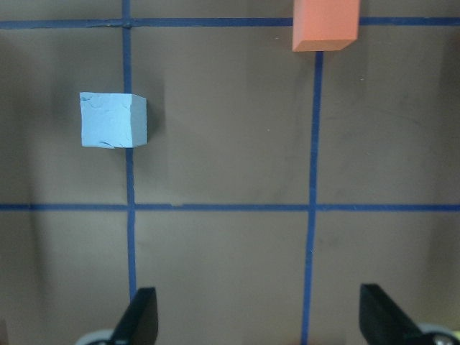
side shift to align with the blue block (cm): left by 14.5
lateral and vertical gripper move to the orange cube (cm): right by 8.9, up by 19.2
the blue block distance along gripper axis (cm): 22.7
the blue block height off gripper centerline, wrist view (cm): up by 9.4
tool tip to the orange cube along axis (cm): 21.9
